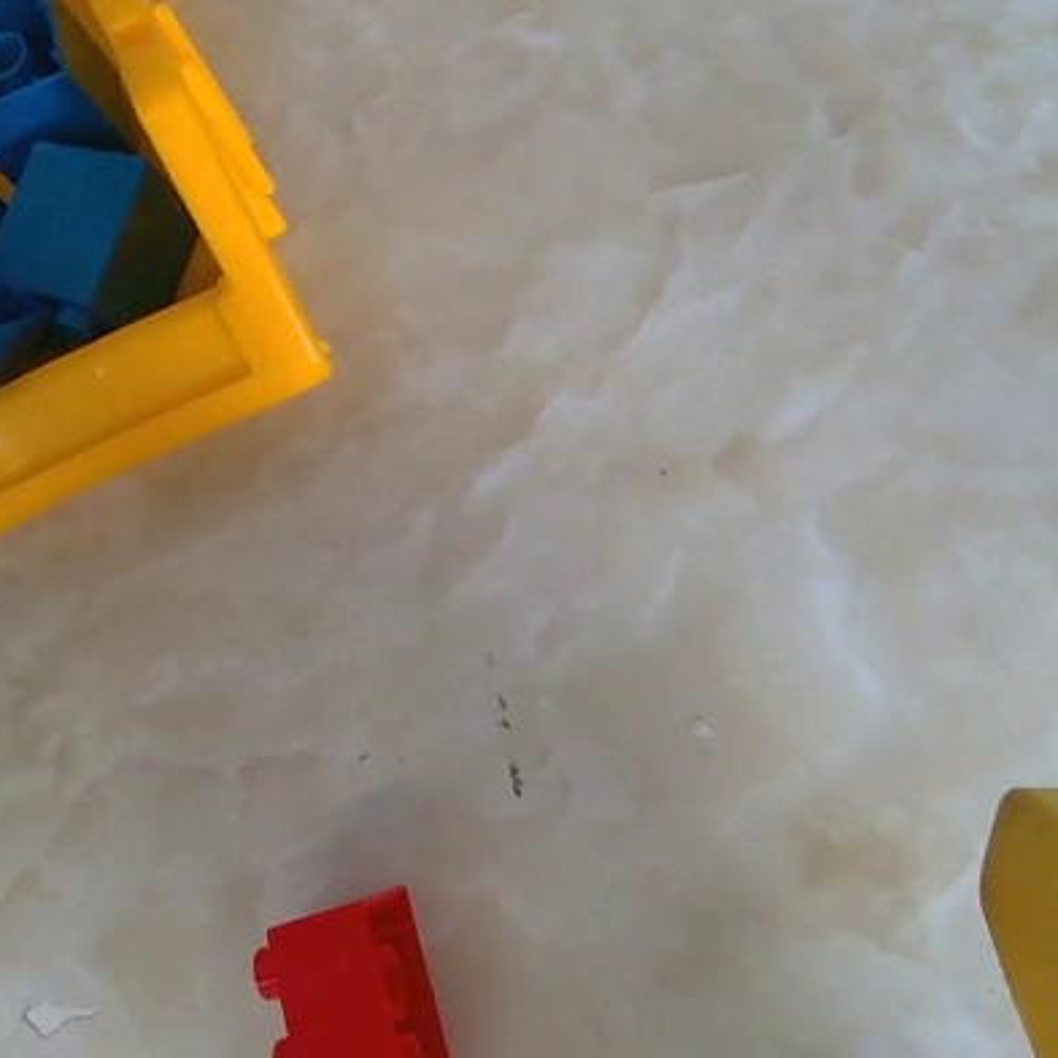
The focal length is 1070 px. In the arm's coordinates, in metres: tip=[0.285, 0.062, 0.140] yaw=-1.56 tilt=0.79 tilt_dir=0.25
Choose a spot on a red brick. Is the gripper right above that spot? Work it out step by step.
Red brick: at (357, 994)
Where the gripper would land: (616, 811)
Error right in the image ≈ -0.044 m
Error up in the image ≈ -0.031 m
Image right, in the arm's axes = (cos(yaw), sin(yaw)) = (cos(-1.56), sin(-1.56)) = (0.011, -1.000)
Image up, in the arm's axes = (-sin(yaw), cos(yaw)) = (1.000, 0.011)
Move = error right × image right + error up × image up = -0.044 × (0.011, -1.000) + (-0.031) × (1.000, 0.011) = (-0.031, 0.044) m
Target = tip + move = (0.285, 0.062) + (-0.031, 0.044) = (0.254, 0.106) m
Distance to move = √((-0.031)² + 0.044²) = 0.054 m
Lined up (within 0.02 m)? 0.054 ≥ 0.02, so no
